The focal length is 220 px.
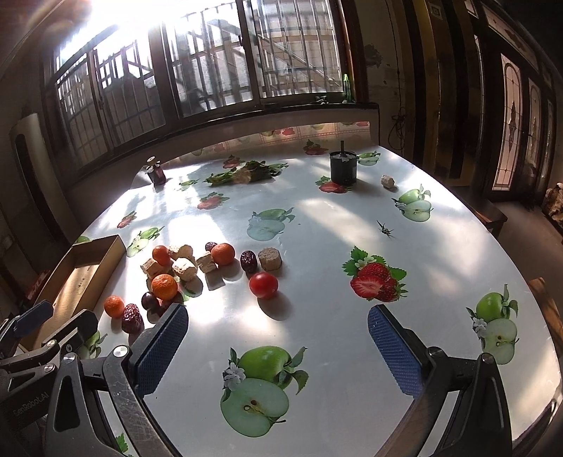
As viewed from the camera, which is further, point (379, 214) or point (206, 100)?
point (206, 100)

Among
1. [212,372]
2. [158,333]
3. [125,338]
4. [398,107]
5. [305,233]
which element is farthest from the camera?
[398,107]

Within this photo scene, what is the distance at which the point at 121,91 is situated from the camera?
1049 millimetres

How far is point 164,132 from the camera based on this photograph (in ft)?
4.139

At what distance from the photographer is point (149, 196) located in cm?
58.1

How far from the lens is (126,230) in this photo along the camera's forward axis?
436mm

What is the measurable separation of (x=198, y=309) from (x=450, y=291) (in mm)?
304

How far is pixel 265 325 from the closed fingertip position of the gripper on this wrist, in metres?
0.097

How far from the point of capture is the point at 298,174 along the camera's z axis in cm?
50.2

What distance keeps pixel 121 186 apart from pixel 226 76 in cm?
115.8

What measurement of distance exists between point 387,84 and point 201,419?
1654mm

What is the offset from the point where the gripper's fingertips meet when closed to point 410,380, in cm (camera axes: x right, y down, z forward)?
(5.0, 1.7, -7.0)

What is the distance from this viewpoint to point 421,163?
1.127 metres

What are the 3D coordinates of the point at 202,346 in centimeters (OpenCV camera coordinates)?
(-8.0, 10.9, 19.8)

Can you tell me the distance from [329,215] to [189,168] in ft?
1.896

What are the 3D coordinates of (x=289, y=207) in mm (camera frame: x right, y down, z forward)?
(20, -65, 388)

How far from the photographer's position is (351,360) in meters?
0.167

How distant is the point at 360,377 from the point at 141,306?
280 millimetres

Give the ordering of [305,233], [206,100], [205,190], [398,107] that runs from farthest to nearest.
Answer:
[206,100]
[398,107]
[205,190]
[305,233]

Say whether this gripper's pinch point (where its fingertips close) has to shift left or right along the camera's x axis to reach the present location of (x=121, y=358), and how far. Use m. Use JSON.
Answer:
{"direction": "left", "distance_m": 0.060}

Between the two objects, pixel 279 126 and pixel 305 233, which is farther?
pixel 279 126

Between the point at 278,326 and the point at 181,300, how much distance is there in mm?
132

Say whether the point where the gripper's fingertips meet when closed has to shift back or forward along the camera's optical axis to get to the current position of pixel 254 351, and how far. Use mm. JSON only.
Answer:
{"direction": "forward", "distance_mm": 60}

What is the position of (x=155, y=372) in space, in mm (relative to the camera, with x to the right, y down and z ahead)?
(-51, 53, 66)

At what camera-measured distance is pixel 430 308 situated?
0.185 metres

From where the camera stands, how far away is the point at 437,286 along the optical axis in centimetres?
20.4
